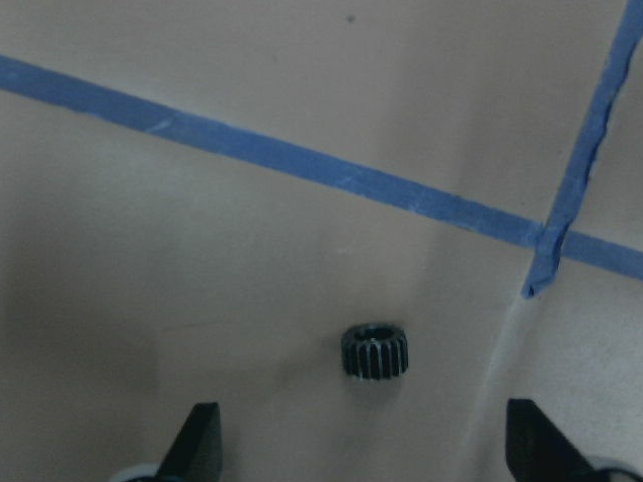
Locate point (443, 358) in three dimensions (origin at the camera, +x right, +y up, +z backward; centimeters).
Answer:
(4.3, -4.2, -16.5)

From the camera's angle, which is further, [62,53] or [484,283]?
[484,283]

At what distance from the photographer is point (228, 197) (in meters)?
0.151

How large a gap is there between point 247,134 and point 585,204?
11.6 centimetres

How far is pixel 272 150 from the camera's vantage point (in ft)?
0.490

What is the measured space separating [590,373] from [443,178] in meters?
0.091

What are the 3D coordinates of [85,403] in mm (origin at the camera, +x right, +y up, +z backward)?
(-79, -54, -157)

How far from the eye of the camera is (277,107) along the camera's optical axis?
147mm

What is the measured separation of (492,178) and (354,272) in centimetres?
5.6

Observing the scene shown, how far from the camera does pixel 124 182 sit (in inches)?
5.81

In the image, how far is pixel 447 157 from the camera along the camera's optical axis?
0.154m

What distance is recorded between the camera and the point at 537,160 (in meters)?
0.156

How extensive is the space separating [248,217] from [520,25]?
10.7 centimetres

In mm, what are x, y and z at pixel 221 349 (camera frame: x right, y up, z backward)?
(-34, -37, -158)

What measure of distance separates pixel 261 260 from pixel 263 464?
73mm

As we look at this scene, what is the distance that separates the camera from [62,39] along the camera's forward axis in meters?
0.140

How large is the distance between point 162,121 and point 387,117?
0.232ft

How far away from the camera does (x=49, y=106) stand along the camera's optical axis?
14.3 cm

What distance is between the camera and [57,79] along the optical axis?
0.464 ft
